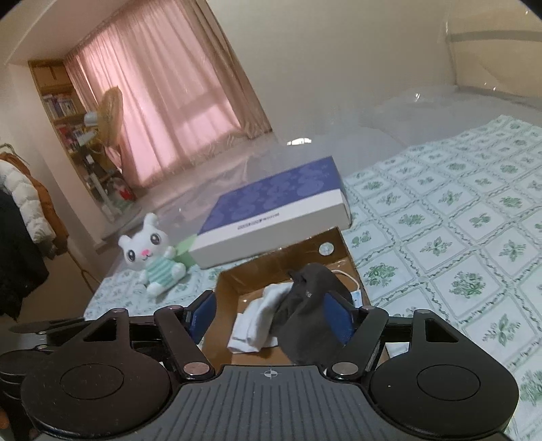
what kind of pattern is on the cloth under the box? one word floral
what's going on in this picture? a black gripper is over an open cardboard box with black and white items in it, on a patterned cloth in a room with a pink curtain and a shelf.
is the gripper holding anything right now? no, nothing
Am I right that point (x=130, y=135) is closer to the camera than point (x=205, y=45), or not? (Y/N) N.
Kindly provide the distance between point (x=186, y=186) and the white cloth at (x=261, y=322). The distance of point (x=186, y=186) from the white cloth at (x=261, y=322) is about 1.36 metres.
